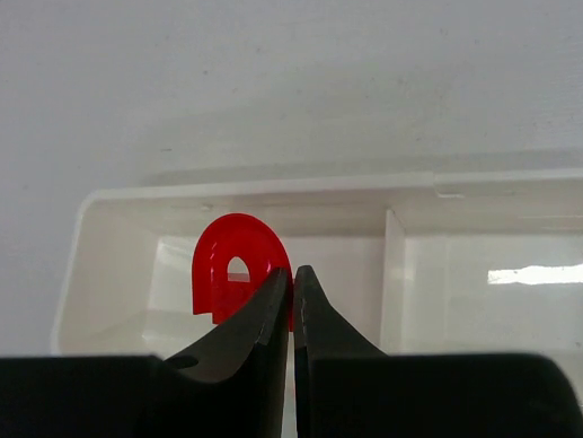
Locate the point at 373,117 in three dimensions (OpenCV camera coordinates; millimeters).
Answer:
(49, -60, 265)

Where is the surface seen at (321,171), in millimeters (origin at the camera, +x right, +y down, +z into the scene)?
(19, -29, 271)

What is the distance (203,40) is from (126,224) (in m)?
0.157

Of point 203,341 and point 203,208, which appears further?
point 203,208

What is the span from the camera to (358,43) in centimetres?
28.3

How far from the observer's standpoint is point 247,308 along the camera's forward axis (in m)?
0.105

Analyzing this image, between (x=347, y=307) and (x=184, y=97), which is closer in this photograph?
(x=347, y=307)

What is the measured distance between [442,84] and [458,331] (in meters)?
0.138

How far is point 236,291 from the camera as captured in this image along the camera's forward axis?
0.530 feet

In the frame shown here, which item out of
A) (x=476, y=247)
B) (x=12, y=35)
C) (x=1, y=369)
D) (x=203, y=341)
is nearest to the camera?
(x=1, y=369)

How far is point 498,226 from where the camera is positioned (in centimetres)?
21.0

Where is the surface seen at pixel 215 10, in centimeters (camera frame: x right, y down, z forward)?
(-5.8, -16.1, 34.6)

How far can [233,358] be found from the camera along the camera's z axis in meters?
0.077

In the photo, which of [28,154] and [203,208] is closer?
[203,208]

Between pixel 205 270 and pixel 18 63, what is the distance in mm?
402

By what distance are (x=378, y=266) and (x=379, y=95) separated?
0.345ft

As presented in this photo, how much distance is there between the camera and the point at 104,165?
0.353 metres

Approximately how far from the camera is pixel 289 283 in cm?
12.8

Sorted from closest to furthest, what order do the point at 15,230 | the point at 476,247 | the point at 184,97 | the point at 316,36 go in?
the point at 476,247, the point at 316,36, the point at 184,97, the point at 15,230

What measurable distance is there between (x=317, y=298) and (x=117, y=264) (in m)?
0.200

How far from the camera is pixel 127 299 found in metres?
0.282

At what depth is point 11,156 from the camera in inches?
16.09

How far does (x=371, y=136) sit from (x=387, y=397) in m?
0.243
